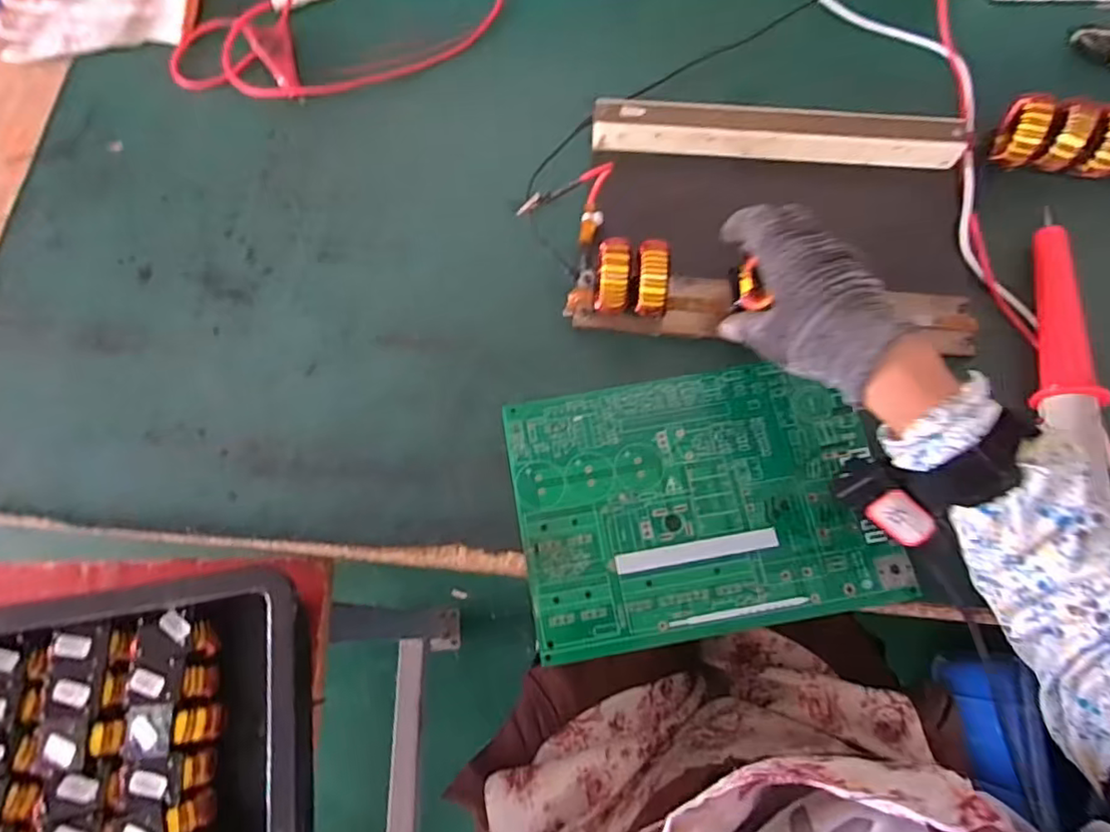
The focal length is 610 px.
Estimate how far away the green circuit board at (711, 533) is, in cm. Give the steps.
Edges: (516, 520), (870, 454)
Physical span ≈ 25.4 cm
Span in pixels = √((870 − 516)² + (520 − 454)²) = 360 px
Depth = focal length × physical span / span in pixels = 610 × 25.4 / 360 = 43.0 cm
